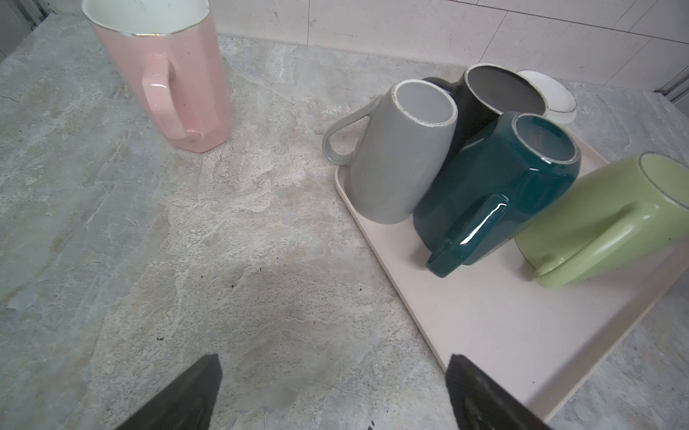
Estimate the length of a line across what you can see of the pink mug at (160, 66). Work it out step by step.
Physical size: about 7.5 cm
Edge pixels: (129, 85), (215, 33)
Size in pixels = sqrt((215 - 129)^2 + (85 - 33)^2) = 100 px
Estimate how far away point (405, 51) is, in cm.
44.7
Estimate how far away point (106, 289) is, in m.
0.187
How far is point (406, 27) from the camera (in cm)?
41.6
